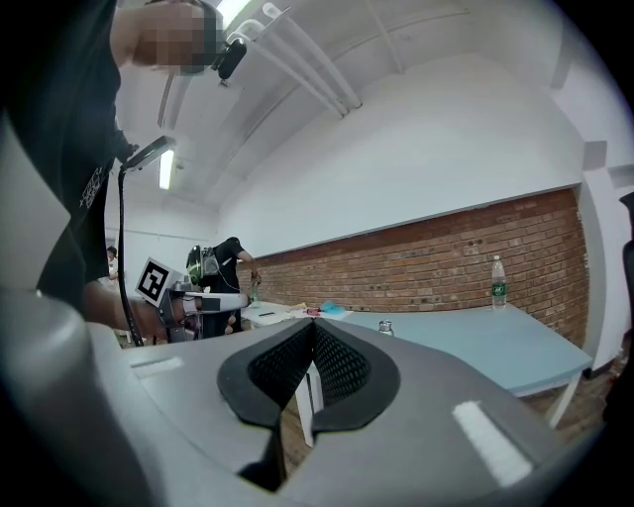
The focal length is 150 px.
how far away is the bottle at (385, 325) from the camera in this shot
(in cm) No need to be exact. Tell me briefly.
It's roughly 57cm from the lens.
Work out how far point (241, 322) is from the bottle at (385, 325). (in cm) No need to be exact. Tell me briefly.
Approximately 138cm.
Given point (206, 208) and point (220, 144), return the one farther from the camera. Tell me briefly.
My answer is point (206, 208).
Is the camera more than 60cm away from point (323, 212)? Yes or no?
yes
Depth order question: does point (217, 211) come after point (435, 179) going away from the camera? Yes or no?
yes
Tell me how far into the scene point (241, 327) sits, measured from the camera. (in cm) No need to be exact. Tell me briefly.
Roughly 136cm.
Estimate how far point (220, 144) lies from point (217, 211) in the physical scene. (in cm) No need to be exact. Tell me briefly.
Somewhere around 221cm.
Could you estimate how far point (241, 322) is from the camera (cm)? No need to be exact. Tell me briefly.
Maybe 137cm.
